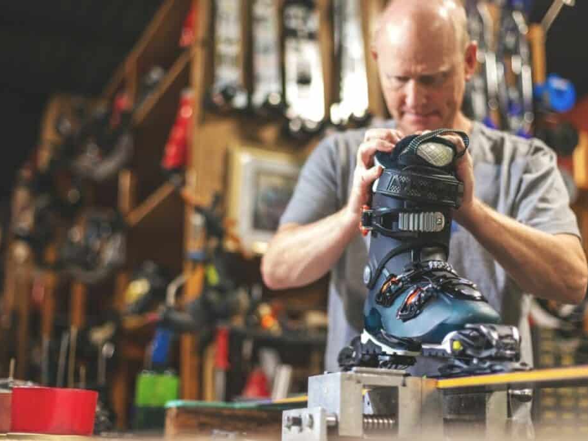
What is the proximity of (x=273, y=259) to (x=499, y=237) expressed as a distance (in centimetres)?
41

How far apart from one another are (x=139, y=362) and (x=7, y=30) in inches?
145

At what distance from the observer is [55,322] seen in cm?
457

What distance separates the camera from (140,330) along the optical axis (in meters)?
3.60

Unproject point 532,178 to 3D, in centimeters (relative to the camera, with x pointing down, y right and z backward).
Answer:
(-7, 40, -137)

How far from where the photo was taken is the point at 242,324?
2605mm

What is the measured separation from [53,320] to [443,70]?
381 centimetres

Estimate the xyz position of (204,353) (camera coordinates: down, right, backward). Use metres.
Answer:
(0.44, -0.29, -2.70)

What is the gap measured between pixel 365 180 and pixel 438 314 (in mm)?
207

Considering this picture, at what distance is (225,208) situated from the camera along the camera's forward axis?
2786mm

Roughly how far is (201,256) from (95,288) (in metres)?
2.14

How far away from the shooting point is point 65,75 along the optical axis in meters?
7.15

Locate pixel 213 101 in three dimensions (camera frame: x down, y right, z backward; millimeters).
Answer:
(-405, -275, -2798)

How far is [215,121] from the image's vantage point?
2.85m

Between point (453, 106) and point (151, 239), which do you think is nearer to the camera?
point (453, 106)

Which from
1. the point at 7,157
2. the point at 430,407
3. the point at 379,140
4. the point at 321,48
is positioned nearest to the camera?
the point at 430,407

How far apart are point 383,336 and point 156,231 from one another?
2.98 meters

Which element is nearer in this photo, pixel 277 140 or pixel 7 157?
pixel 277 140

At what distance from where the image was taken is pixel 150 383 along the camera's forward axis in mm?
2208

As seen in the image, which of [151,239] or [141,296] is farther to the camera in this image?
[151,239]

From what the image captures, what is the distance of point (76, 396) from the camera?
1.01 m

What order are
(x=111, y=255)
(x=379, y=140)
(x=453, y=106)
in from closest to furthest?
(x=379, y=140) < (x=453, y=106) < (x=111, y=255)

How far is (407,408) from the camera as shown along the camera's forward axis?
2.62 ft
